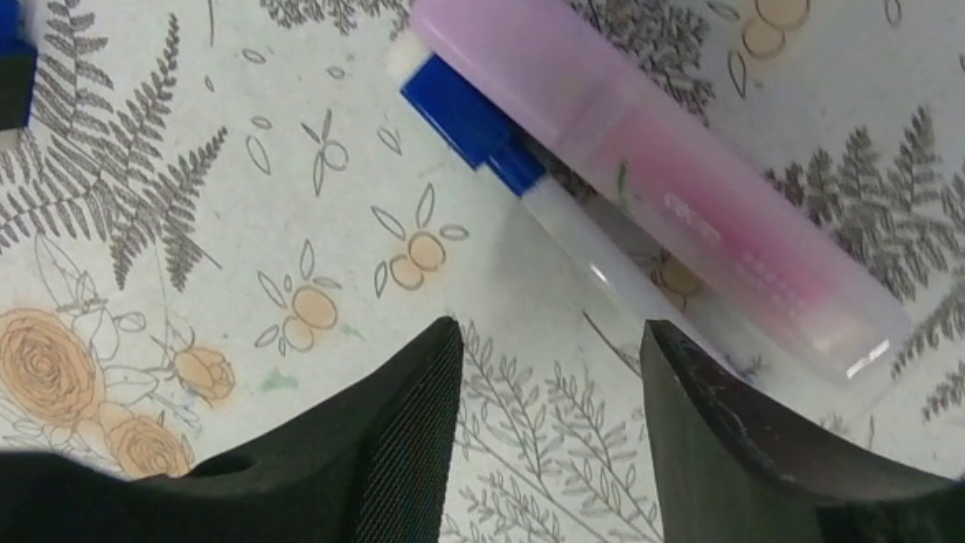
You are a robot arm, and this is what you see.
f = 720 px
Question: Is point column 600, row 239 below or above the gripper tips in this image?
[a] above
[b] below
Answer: a

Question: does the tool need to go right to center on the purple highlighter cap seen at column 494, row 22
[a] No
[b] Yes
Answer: a

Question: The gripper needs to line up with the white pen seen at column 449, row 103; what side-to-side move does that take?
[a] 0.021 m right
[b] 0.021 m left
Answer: b

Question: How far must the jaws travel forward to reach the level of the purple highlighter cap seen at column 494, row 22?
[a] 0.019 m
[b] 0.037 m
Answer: b

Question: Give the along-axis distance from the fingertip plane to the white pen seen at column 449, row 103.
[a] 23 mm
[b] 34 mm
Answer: b

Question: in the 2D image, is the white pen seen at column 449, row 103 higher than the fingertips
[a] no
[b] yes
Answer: b

